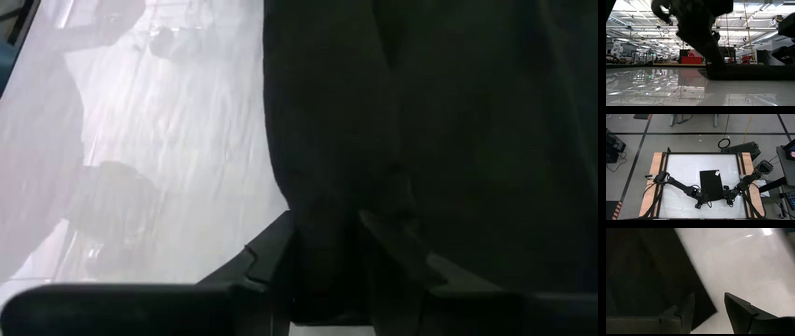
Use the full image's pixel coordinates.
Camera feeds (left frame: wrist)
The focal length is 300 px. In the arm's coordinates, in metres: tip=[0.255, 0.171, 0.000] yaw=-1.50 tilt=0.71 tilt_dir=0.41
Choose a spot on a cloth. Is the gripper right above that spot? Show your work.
Cloth: pixel (326, 232)
Going straight down, the gripper lands at: (329, 220)
Error right in the image ≈ 0.000 m
Error up in the image ≈ -0.005 m
Image right, in the arm's axes = (cos(yaw), sin(yaw)) = (cos(-1.50), sin(-1.50)) = (0.071, -0.997)
Image up, in the arm's axes = (-sin(yaw), cos(yaw)) = (0.997, 0.071)
Move = error right × image right + error up × image up = 0.000 × (0.071, -0.997) + (-0.005) × (0.997, 0.071) = (-0.005, 0.000) m
Target = tip + move = (0.255, 0.171) + (-0.005, 0.000) = (0.250, 0.171) m
Distance to move = √((-0.005)² + 0.000²) = 0.005 m
Lined up (within 0.02 m)? 0.005 < 0.02, so yes
